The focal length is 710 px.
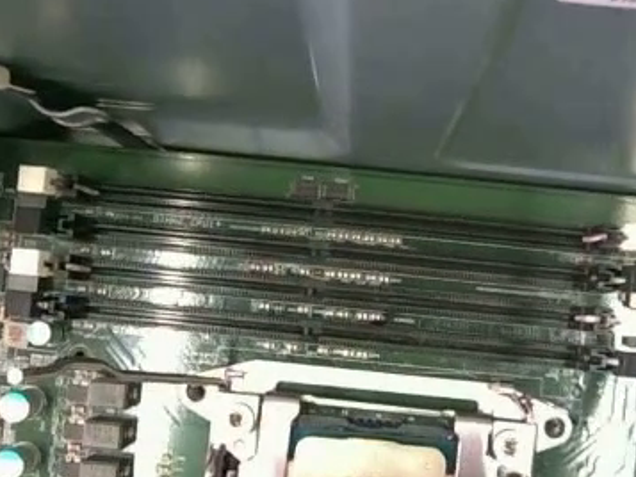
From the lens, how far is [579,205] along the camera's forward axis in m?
0.184

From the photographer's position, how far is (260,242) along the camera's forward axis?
0.615 feet

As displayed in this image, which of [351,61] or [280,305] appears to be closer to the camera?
[351,61]

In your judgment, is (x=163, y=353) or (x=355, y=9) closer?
(x=355, y=9)

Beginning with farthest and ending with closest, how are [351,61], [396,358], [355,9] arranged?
[396,358] → [351,61] → [355,9]

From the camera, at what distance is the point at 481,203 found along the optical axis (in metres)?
0.185

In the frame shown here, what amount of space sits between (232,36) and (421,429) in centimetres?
10.7

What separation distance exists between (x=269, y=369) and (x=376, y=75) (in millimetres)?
90

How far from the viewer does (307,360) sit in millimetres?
185

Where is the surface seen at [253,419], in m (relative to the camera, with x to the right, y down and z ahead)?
(-0.016, 0.046, 0.178)

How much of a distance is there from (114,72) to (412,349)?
0.097 metres

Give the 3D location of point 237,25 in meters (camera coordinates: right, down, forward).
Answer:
(-0.013, -0.034, 0.118)

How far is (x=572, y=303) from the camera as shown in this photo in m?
0.180

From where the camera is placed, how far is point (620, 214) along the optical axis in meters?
0.183

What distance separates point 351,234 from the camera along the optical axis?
186 mm

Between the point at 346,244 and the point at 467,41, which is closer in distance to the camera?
the point at 467,41

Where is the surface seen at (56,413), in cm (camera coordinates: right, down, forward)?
(-6.9, 4.7, 18.7)

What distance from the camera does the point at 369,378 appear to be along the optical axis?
0.182 meters

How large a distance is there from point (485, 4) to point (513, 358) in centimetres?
11.3

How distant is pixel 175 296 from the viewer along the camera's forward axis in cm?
18.8

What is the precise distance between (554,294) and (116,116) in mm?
120

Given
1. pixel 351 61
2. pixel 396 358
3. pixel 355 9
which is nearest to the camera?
pixel 355 9

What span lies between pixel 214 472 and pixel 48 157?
3.72 inches
